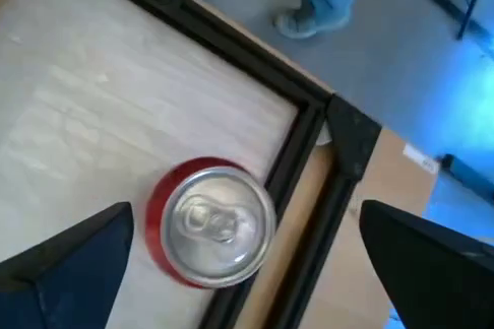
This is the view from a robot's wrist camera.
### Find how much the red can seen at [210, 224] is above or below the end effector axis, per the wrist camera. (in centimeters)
3.1 centimeters down relative to the gripper axis.

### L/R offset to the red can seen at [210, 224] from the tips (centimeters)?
It comes to 1.4 centimeters left.

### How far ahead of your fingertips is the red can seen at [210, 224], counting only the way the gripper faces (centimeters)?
Approximately 5.1 centimeters.

